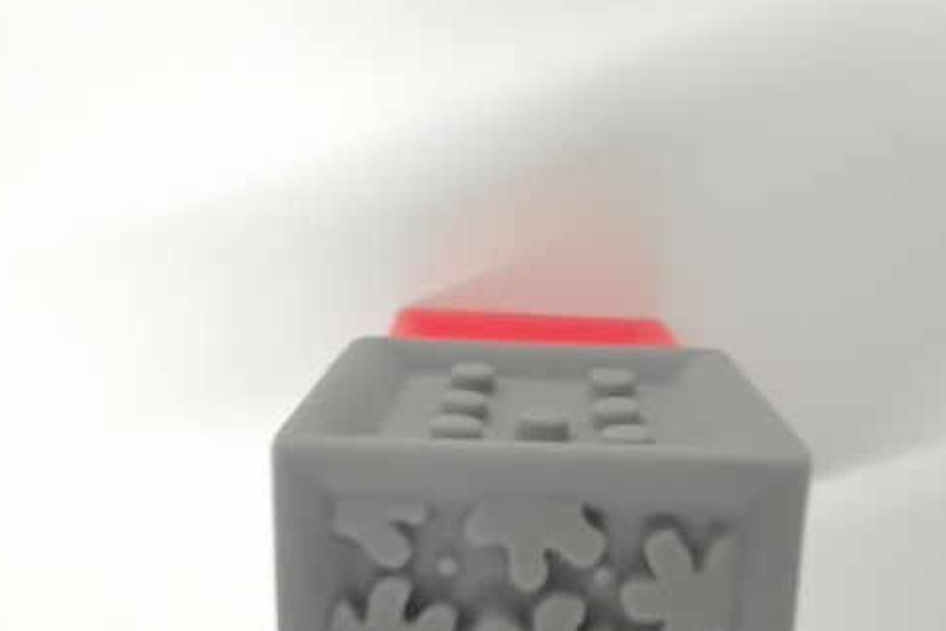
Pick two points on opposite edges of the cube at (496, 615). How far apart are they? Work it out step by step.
Real size ≈ 5.5 cm
Edge pixels: (280, 608), (791, 626)
Size in pixels = √((791 - 280)² + (626 - 608)²) = 511 px
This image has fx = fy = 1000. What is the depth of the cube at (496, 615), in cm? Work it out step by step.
Distance from the camera = focal length × real size / size in pixels = 1000 × 5.5 / 511 = 10.8 cm
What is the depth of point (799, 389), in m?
0.206
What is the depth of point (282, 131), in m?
0.193
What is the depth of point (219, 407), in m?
0.209
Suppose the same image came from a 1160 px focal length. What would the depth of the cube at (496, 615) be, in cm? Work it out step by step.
Distance from the camera = focal length × real size / size in pixels = 1160 × 5.5 / 511 = 12.5 cm
